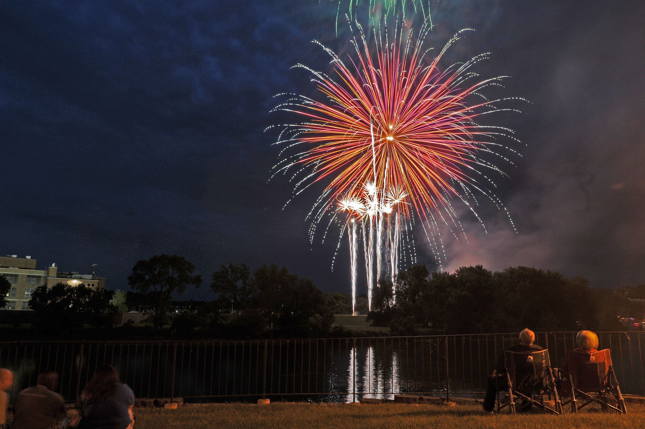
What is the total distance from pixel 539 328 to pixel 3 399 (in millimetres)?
54399

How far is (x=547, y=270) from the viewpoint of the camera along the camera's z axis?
53312mm

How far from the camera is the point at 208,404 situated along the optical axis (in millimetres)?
8406

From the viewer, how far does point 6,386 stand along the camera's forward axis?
178 inches

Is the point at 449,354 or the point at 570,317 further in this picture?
the point at 570,317

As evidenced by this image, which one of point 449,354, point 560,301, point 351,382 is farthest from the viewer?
point 560,301

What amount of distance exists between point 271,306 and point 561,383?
49470 millimetres

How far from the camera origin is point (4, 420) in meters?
4.57

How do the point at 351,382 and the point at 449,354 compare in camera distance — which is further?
the point at 449,354

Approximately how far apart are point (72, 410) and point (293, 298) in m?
49.6

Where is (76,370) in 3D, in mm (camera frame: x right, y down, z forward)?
(-19941, 12620, 35531)

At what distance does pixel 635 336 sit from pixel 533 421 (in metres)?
69.1

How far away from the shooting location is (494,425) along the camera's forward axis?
5586mm

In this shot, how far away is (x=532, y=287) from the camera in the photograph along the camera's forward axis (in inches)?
2052

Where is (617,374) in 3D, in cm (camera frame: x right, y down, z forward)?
(1941, 1048, 2883)

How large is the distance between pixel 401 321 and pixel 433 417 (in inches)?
2180

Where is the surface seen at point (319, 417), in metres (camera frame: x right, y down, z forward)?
(-0.04, 3.10, 6.70)

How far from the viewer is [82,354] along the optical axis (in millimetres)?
8859

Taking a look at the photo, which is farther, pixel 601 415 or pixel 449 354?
pixel 449 354

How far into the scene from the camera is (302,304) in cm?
5406

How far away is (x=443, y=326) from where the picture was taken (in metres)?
57.0

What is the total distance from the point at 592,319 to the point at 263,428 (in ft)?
194

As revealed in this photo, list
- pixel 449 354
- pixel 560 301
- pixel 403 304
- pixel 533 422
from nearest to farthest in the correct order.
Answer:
pixel 533 422
pixel 449 354
pixel 560 301
pixel 403 304
